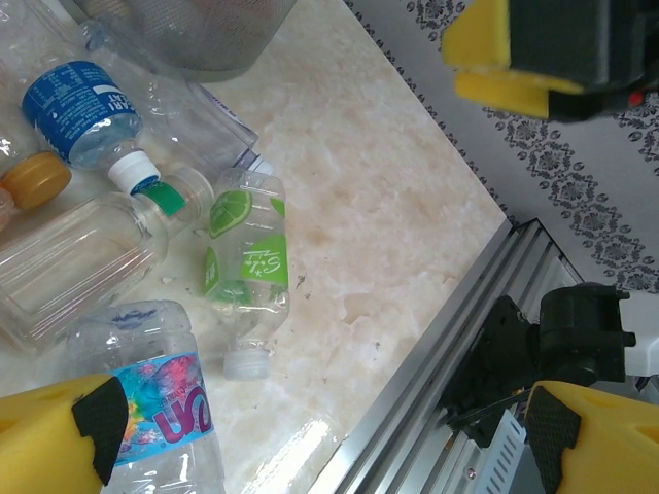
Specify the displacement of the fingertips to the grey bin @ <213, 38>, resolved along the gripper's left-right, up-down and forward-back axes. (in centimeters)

left by 10.1, up by 8.5, forward by 33.8

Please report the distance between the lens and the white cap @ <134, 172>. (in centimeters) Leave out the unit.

28.7

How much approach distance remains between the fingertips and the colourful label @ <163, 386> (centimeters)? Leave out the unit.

9.3

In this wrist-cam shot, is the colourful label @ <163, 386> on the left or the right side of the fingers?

left

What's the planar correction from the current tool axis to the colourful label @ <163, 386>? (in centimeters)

left by 8.7, down by 8.9

